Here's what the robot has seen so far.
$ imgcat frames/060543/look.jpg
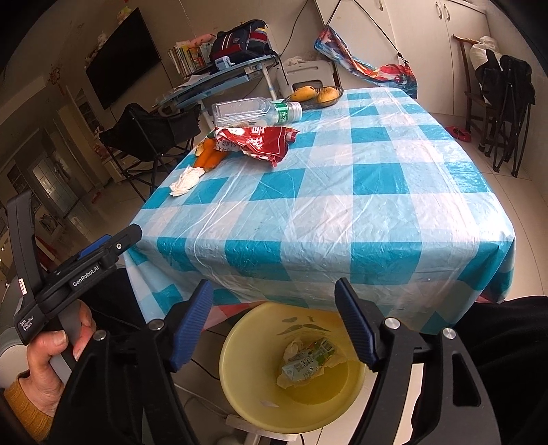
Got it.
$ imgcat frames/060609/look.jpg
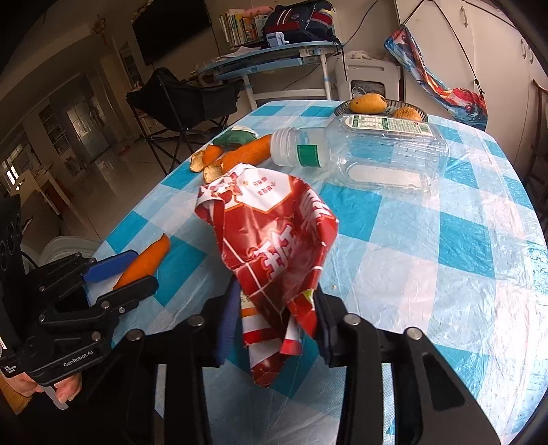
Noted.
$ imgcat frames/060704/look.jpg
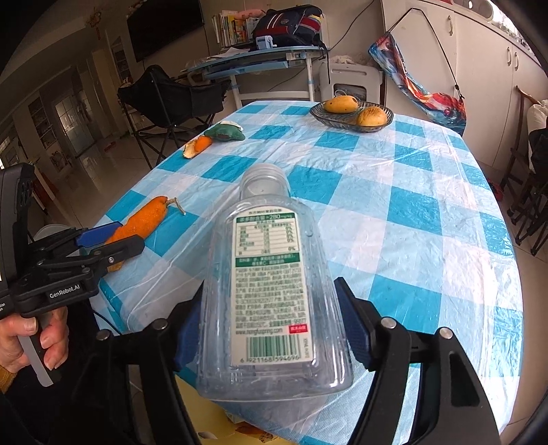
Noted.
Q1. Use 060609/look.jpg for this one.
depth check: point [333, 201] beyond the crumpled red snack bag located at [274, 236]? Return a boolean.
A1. true

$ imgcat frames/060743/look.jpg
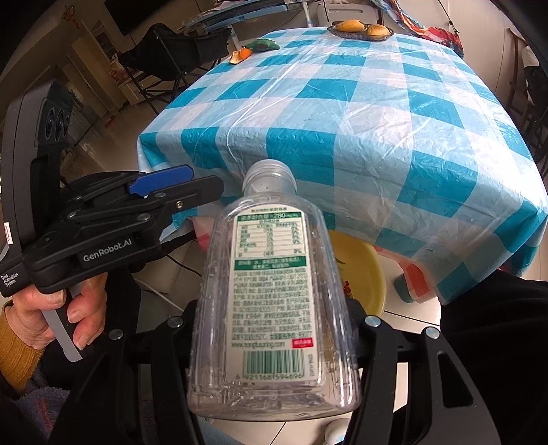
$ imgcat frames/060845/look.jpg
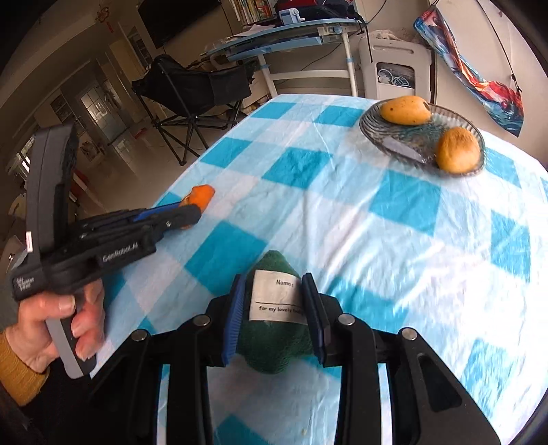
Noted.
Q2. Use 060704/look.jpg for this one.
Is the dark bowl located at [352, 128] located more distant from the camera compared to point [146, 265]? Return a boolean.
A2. true

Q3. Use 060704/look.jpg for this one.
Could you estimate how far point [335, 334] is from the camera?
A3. About 78 mm.

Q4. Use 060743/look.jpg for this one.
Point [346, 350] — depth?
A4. 58 mm.

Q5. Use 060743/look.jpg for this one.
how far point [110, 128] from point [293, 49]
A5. ~3131 mm

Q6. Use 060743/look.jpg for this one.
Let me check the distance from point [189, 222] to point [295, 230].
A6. It comes to 315 mm.

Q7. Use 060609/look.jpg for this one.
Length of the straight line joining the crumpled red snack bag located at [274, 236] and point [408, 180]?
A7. It comes to 139 mm.

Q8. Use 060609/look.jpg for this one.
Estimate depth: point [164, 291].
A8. Close to 144 mm.

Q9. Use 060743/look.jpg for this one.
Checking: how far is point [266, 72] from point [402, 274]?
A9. Approximately 514 mm.

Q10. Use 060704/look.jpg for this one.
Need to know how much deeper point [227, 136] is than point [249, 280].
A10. About 200 mm.

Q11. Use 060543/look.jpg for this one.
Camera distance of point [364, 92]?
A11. About 391 mm from the camera.

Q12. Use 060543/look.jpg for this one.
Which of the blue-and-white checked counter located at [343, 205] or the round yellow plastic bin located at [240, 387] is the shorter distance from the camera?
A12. Looks like the blue-and-white checked counter.

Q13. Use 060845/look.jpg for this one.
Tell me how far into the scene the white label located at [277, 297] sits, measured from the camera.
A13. Close to 96 mm.

